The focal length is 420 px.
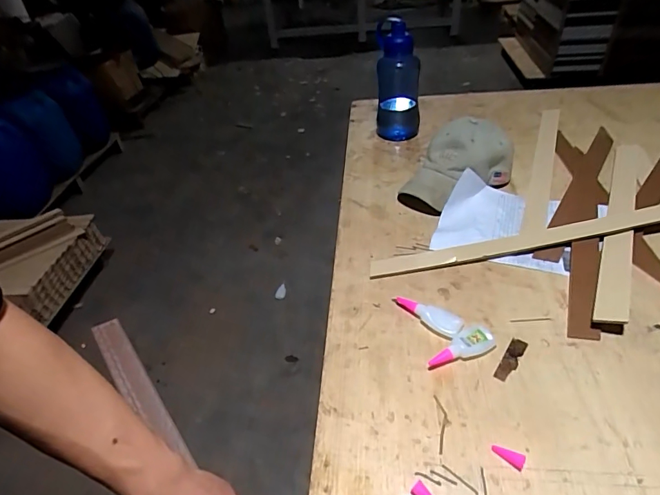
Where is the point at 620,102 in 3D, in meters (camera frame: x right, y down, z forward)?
(0.831, -0.416, 1.200)

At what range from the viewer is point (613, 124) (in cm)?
101.4

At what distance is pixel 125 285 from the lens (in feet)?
6.262

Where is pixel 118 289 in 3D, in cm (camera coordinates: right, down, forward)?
(-95.2, 18.8, 189.1)

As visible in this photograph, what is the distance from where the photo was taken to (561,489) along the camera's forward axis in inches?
17.44

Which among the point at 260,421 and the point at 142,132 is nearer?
the point at 260,421

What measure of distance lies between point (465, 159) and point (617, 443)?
0.514m

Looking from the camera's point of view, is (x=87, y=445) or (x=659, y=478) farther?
(x=659, y=478)

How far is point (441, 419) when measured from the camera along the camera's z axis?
509 millimetres

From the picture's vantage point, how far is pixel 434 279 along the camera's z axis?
2.266 ft

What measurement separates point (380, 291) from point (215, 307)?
129.0 cm

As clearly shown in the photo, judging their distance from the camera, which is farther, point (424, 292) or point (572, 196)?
point (572, 196)

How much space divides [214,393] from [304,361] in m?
0.343

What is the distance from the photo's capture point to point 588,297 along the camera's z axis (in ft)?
2.018

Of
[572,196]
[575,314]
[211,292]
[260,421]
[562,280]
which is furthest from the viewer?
[211,292]

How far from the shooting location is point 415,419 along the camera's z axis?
0.511 m

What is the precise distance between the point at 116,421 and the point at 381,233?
1.755 feet

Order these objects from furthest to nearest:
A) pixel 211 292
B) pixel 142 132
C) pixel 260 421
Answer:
pixel 142 132, pixel 211 292, pixel 260 421

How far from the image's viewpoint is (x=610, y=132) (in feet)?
3.256

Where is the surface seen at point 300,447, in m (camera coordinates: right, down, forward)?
(-0.094, 0.628, 1.315)

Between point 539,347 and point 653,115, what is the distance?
2.527ft

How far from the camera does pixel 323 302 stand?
1781 mm

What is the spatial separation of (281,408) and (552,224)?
1041mm
